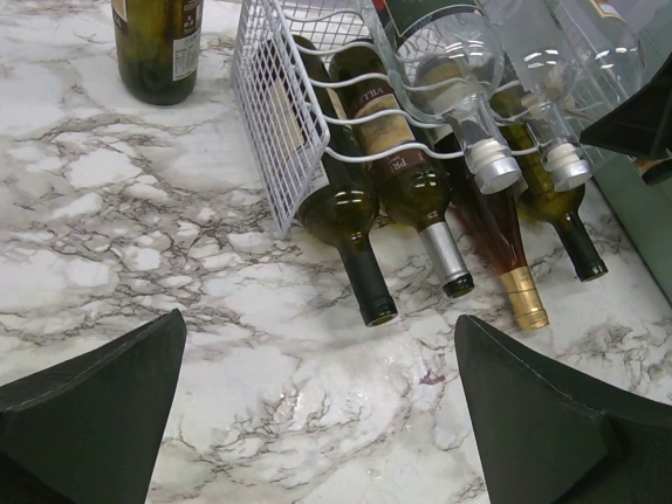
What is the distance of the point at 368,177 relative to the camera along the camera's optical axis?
0.41 m

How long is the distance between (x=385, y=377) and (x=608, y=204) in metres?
0.44

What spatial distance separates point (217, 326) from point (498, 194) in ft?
1.02

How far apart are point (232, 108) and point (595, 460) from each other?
1.606ft

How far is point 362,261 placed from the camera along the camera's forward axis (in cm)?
38.4

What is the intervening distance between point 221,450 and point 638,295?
0.53 m

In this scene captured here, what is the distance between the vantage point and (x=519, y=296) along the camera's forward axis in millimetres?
459

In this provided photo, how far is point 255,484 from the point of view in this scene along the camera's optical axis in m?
0.33

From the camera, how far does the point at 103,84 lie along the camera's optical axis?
45.6cm

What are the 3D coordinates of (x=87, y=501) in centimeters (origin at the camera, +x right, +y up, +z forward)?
(-5.1, -5.1, 9.1)

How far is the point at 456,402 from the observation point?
1.359ft

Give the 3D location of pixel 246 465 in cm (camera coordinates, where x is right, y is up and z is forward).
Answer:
(-6.7, -15.9, 33.5)

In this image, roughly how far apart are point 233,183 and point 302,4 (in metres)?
0.32

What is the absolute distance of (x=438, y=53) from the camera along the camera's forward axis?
36.2 centimetres

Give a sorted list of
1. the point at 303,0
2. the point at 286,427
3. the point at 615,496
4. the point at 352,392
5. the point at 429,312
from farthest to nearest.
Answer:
the point at 303,0, the point at 429,312, the point at 352,392, the point at 286,427, the point at 615,496

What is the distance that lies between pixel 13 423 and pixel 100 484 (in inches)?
1.32

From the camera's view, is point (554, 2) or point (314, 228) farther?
point (554, 2)

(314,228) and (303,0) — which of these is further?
(303,0)

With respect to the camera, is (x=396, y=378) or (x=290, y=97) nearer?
(x=290, y=97)

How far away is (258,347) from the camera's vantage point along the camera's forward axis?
0.38 metres

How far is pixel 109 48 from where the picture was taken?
479 millimetres

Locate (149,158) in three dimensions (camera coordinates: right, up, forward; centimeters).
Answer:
(-17.5, 8.8, 43.3)

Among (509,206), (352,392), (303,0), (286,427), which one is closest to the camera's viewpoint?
(286,427)
